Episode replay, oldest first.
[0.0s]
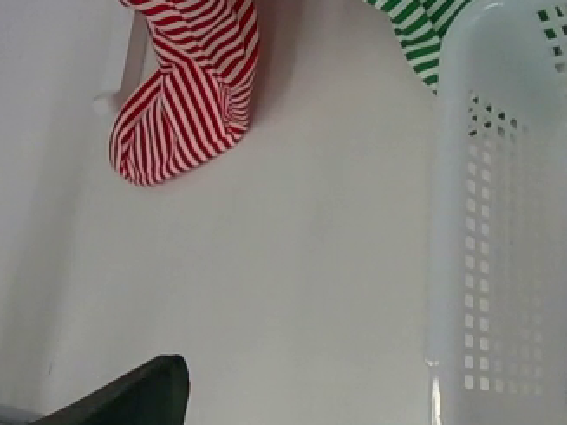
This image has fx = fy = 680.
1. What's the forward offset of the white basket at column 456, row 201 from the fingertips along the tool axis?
175 mm
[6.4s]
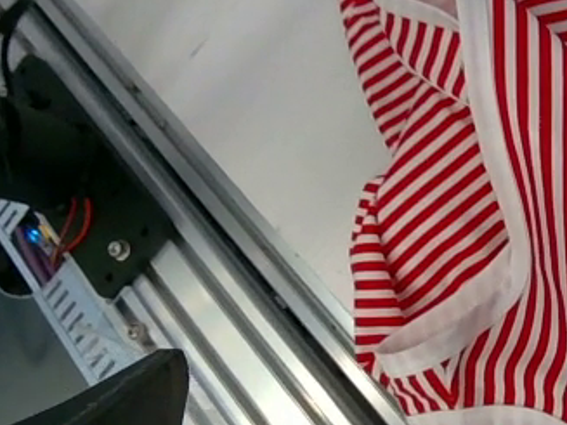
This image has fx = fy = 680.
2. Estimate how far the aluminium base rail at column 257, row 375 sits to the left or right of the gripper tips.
Left by 73 mm
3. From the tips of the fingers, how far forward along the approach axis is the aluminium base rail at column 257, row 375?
134 mm
